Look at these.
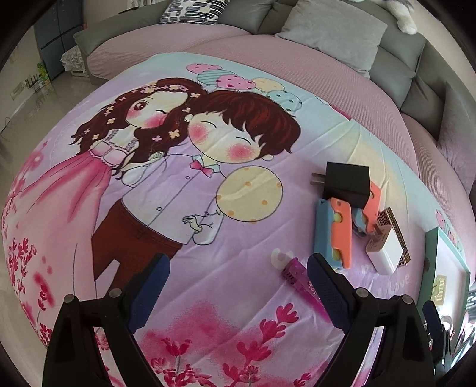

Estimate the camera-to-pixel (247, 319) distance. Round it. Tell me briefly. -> Looks like 0.13 m.
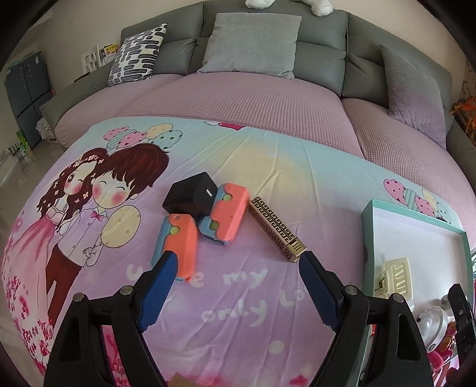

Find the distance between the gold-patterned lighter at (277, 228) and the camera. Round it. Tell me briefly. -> About 0.18 m from the camera.
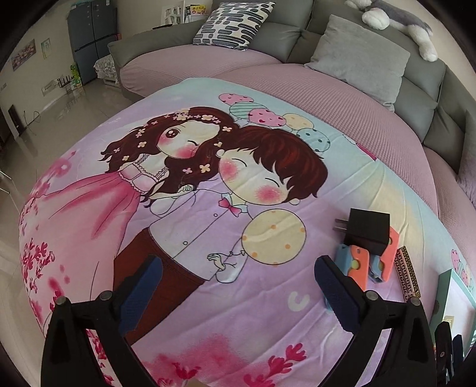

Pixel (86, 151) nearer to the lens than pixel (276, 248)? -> No
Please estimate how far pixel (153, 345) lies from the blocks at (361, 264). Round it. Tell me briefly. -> Roughly 0.21 m.
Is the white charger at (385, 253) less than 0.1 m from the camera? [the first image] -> No
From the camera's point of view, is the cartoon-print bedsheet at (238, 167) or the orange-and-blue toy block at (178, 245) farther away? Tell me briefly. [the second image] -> The cartoon-print bedsheet is the more distant one.
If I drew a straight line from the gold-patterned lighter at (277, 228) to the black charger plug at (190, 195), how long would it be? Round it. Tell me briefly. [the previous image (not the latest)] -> About 0.09 m, straight-line.
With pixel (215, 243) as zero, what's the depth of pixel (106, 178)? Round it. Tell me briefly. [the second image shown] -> It's 0.05 m deeper.
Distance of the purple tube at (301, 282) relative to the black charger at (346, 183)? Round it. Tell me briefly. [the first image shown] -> Around 0.11 m.
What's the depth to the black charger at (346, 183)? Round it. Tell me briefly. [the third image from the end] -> 0.16 m or so.
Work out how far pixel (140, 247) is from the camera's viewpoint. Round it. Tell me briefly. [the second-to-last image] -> The camera is 0.19 m from pixel (140, 247).
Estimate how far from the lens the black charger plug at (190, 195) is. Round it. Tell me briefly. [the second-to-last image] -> Roughly 0.18 m from the viewpoint.
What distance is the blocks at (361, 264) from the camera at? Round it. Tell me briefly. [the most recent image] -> 0.15 m, roughly.
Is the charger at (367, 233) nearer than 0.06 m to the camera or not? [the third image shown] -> No
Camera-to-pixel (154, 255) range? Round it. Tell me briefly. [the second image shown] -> 0.17 m, roughly.
